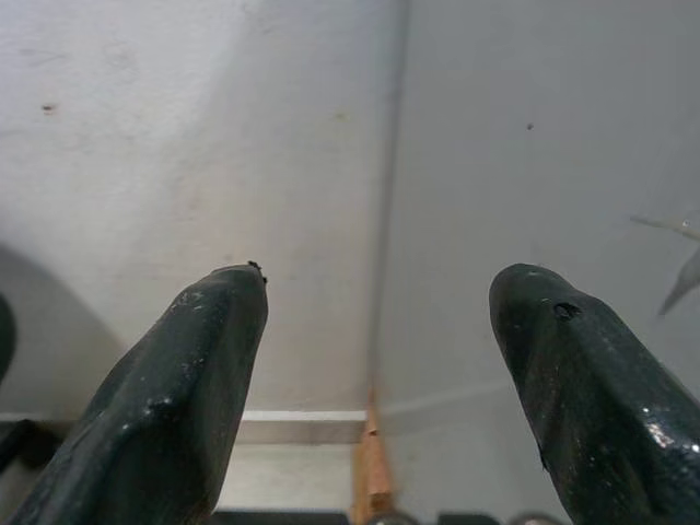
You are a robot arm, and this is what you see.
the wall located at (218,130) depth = 551 mm
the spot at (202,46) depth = 498 mm
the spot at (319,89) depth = 524 mm
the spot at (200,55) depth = 503 mm
